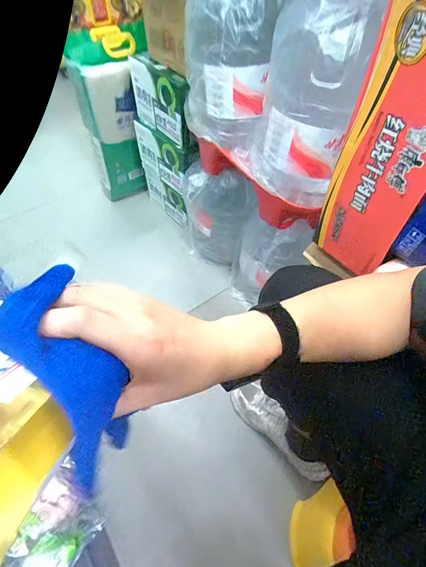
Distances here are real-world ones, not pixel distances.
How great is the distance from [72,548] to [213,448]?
381 mm

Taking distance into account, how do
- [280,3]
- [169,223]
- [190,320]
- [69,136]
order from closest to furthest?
[190,320] < [280,3] < [169,223] < [69,136]

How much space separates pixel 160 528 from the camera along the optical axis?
66.2cm

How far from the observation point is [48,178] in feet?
4.47

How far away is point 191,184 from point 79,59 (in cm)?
51.0

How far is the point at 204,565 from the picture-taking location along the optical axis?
0.64 meters

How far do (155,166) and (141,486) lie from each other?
96.8cm

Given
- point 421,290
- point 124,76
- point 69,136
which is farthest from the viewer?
point 69,136

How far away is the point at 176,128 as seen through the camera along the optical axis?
860 millimetres

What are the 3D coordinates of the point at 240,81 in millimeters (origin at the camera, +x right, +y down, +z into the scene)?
(57, -409, 598)

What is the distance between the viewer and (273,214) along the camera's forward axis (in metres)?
0.70

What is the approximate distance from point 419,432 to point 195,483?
597 millimetres

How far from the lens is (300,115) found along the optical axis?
493 mm

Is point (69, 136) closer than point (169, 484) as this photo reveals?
No

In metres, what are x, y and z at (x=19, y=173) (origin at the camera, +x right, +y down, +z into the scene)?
(-0.852, -0.483, 1.302)

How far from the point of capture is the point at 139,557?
61.8cm

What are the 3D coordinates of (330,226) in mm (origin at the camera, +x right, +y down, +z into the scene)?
(222, -108, 559)

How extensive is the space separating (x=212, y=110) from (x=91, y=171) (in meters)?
0.95

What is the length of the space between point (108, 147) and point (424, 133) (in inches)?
39.86

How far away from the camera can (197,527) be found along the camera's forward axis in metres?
0.68

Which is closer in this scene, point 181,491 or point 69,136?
point 181,491

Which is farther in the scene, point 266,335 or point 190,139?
point 190,139

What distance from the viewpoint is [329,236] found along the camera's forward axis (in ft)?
1.89
